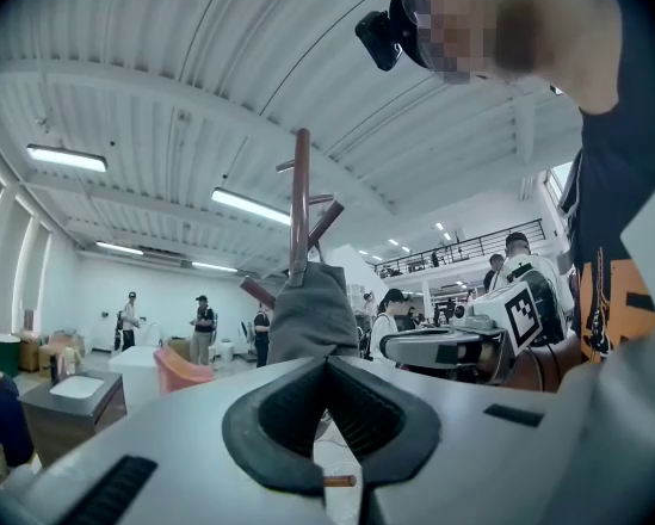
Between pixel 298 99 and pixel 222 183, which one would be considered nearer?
pixel 298 99

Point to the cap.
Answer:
(314,315)

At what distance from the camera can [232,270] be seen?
4.665 meters

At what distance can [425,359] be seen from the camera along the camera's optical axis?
0.159m

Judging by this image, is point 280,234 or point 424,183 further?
point 280,234

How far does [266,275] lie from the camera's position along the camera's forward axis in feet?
15.901

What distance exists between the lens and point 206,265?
437.1 centimetres

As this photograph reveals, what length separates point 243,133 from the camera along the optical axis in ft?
4.534

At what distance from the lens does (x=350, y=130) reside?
1563mm

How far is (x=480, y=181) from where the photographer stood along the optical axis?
193.8 cm

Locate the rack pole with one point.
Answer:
(298, 201)

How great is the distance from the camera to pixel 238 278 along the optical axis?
509.0 centimetres

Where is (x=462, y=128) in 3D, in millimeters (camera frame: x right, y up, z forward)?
(1407, 1411, 1387)

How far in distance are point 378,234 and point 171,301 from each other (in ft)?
17.934

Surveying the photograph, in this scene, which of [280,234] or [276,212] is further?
[280,234]

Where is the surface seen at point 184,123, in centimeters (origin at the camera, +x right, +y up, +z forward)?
(-135.9, 134.7, 120.6)

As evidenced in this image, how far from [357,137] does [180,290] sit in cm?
536.6

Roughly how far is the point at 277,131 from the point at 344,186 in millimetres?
1031

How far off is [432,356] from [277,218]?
8.134ft
